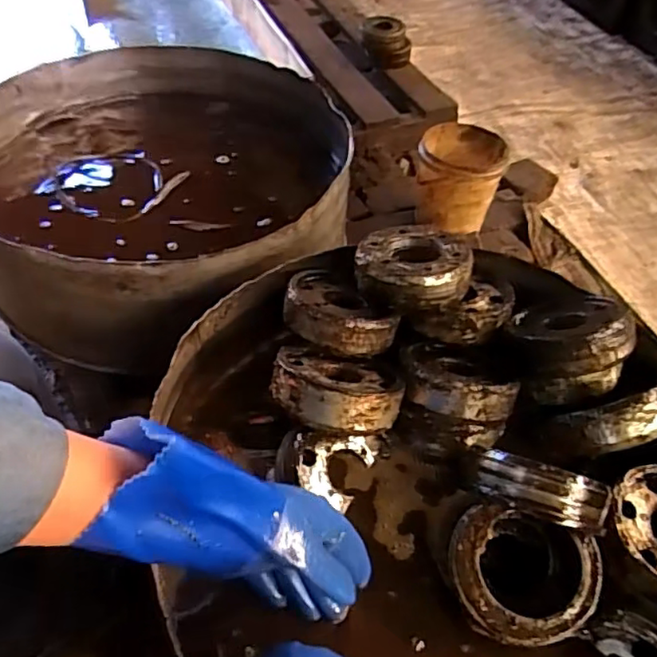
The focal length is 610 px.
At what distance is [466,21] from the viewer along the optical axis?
1.649 meters

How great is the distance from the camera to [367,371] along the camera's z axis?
0.590m

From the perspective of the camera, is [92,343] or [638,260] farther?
[638,260]

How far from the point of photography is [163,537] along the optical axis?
1.222ft

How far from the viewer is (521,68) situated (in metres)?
1.503

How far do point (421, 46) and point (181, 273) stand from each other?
1.178 meters

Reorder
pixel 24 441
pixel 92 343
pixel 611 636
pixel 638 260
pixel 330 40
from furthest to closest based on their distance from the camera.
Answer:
pixel 330 40, pixel 638 260, pixel 92 343, pixel 611 636, pixel 24 441

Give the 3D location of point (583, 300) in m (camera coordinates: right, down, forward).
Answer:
(0.263, -0.028, 0.638)

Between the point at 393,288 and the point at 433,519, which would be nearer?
the point at 433,519

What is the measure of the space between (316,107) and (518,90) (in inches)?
28.46

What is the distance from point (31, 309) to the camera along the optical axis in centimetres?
74.6

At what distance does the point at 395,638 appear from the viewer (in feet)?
1.557

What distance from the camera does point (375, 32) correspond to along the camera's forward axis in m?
1.318

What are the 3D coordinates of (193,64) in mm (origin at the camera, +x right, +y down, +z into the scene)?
(-211, -408, 977)

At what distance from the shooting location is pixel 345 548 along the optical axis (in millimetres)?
483

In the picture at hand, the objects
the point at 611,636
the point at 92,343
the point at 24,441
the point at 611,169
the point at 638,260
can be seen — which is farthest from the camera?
the point at 611,169

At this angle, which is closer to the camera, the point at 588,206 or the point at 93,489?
the point at 93,489

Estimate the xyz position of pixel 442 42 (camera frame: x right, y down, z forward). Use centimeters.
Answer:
(28.2, -70.7, 156.8)

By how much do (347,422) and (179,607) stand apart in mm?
219

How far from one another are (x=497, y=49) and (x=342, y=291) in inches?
45.71

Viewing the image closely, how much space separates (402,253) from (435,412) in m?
0.182

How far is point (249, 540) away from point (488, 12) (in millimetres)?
1662

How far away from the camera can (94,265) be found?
65.8 cm
